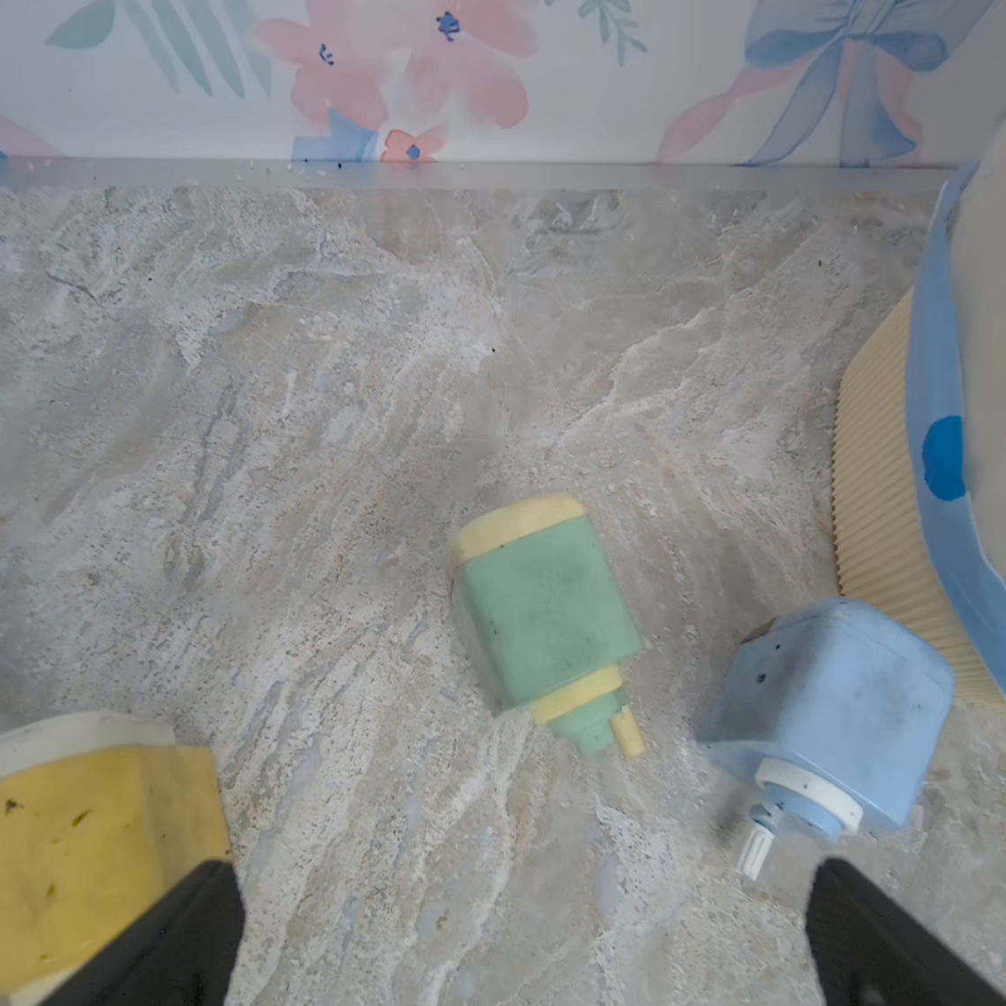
Q1. For my lab report, what is the width of the green sharpener at x=544, y=620? (Unit: mm) No need to be exact.
A1. 50

Q2. Looking at this photo, what's the depth of the blue sharpener at x=829, y=713? (Unit: mm) No need to be exact.
A2. 203

Q3. Could you estimate how far the green sharpener at x=544, y=620 is from the camera? (Unit: mm) No need to be exact.
A3. 202

